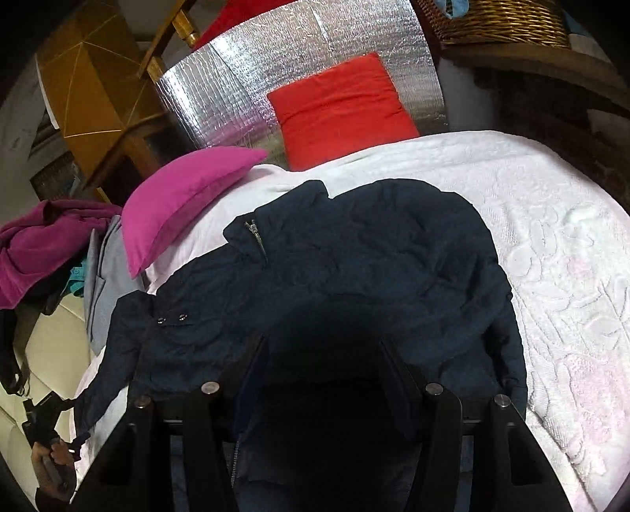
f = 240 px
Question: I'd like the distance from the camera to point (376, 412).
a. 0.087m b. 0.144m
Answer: b

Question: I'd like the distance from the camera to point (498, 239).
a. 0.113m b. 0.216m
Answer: b

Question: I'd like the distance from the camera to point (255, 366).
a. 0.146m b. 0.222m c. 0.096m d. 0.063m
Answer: c

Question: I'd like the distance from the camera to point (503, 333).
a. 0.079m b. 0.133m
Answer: b

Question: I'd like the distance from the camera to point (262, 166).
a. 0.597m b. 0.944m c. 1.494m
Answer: a

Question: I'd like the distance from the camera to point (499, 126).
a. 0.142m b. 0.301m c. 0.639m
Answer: c

